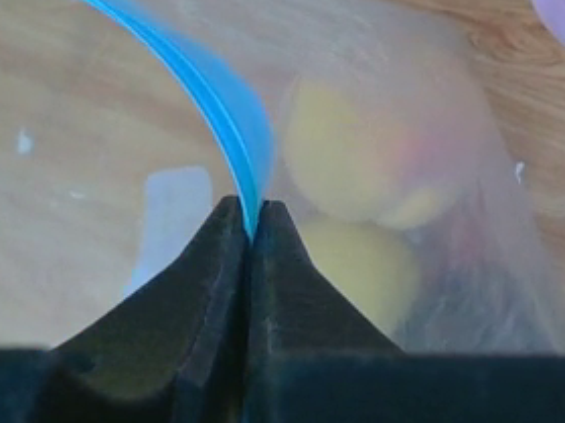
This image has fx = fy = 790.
The spot at column 246, row 260 is it farther from camera than the spot at column 185, row 367? Format: JSON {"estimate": true}
Which is nearer in depth, the spot at column 1, row 419 or the spot at column 316, row 19? Format: JSON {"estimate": "spot at column 1, row 419"}
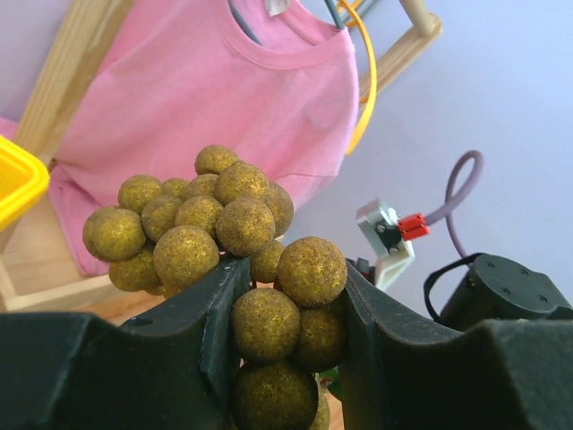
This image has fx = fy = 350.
The spot at column 188, row 215 is it farther from camera than the spot at column 22, row 308? Format: JSON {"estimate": false}
Which is nearer in depth, the spot at column 313, row 56 or the spot at column 92, row 270? Format: JSON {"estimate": "spot at column 313, row 56"}
